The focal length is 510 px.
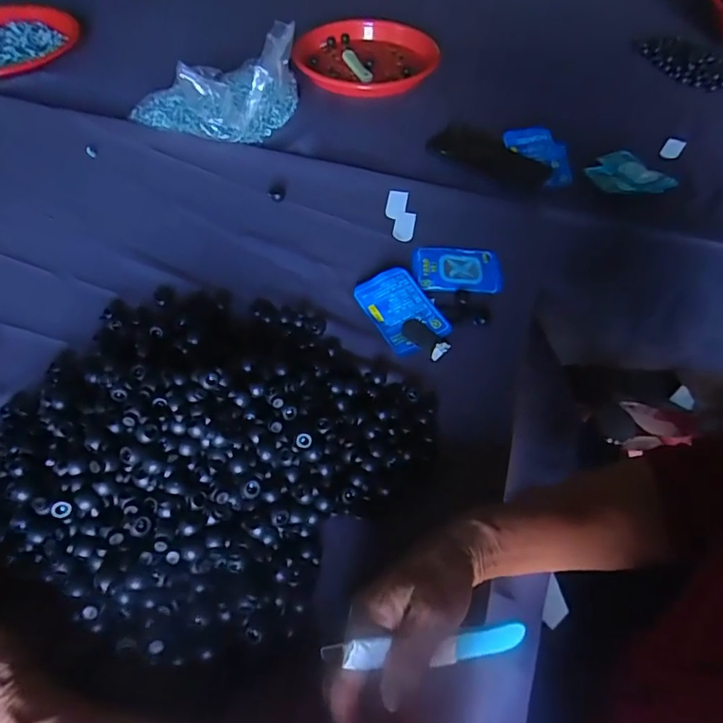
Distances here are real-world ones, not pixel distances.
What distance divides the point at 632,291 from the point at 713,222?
12.8 cm

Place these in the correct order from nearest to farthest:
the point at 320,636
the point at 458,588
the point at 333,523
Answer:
the point at 458,588 < the point at 320,636 < the point at 333,523

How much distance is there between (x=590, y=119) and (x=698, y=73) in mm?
195

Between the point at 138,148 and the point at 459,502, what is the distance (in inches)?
22.94

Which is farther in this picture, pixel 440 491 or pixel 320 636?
pixel 440 491

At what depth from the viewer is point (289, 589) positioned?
1.208ft

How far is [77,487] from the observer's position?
0.359 m

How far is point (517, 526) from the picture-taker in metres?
0.357

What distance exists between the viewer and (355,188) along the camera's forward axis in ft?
2.070

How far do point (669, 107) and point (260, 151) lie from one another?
748mm

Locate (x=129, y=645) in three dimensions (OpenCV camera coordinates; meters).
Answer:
(-0.145, 0.177, 0.337)

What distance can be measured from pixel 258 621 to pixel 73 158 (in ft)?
1.966

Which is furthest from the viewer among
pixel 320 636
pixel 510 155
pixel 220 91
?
pixel 510 155

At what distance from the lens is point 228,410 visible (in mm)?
397

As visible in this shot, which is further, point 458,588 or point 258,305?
point 258,305

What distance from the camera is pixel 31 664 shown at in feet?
1.014

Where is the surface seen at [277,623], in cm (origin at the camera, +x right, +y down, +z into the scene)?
(-5.6, 17.3, 35.4)

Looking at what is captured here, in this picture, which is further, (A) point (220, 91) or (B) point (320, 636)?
(A) point (220, 91)

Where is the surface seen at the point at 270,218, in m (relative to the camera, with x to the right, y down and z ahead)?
(-0.107, -0.168, 0.594)

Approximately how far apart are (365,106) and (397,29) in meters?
0.160

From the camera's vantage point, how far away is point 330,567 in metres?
0.386

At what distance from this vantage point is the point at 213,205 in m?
0.597

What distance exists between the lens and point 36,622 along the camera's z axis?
0.329 meters
